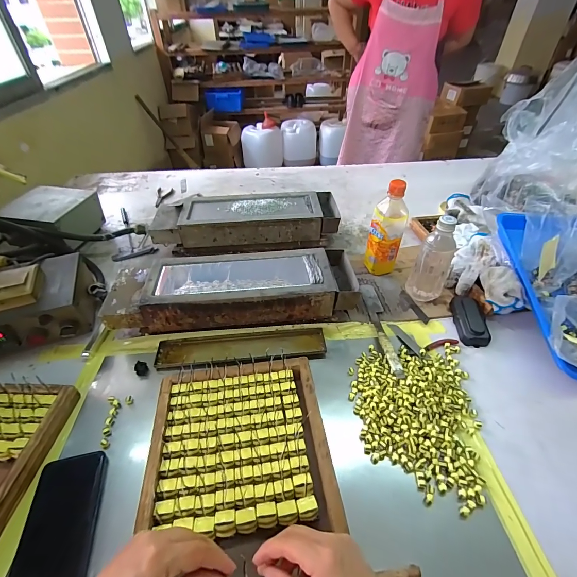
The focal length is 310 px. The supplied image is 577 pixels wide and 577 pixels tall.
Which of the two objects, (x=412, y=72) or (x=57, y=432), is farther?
(x=412, y=72)

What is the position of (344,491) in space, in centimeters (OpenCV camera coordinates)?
(7.3, 26.4, 40.6)

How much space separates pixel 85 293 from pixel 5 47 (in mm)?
1063

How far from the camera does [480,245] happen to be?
685 millimetres

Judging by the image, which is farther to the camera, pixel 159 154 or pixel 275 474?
pixel 159 154

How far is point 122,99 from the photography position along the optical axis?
166.7 centimetres

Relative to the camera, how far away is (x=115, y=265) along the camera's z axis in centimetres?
75.9

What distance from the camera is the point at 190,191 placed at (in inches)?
40.91

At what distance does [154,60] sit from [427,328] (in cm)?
267.2

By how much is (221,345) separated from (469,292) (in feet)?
1.659

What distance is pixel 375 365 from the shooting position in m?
0.535

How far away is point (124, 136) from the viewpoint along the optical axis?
1674 millimetres

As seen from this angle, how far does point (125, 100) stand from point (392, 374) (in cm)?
197.0

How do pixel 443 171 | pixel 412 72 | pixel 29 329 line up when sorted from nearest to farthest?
pixel 29 329 < pixel 443 171 < pixel 412 72

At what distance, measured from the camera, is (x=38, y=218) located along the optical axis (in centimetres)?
73.4

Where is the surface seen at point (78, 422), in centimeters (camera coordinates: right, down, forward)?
(-32.2, 20.5, 47.8)

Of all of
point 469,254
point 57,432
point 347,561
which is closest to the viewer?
point 347,561

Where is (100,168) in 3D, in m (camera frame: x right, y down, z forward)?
(-0.912, -0.582, 1.513)

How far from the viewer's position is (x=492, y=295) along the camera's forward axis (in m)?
0.586

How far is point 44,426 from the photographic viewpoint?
437 mm

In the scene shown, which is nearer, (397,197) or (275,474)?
(275,474)

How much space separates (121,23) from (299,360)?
219.3cm

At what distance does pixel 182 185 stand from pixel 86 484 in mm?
903
